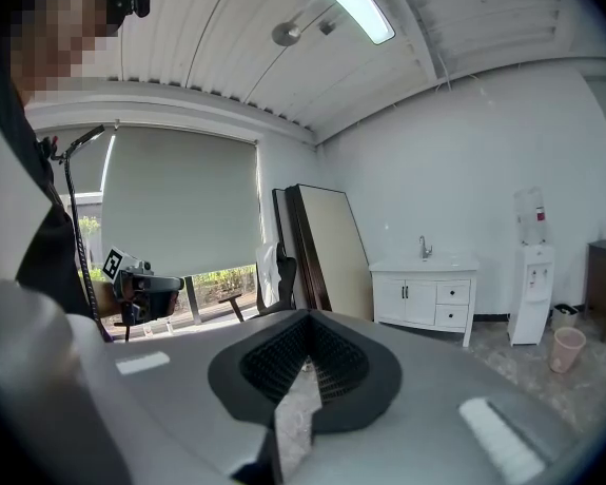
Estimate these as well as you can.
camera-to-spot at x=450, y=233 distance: 1.31 metres
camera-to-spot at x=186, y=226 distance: 1.49 metres
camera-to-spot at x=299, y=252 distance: 1.80 metres
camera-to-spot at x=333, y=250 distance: 1.75 metres
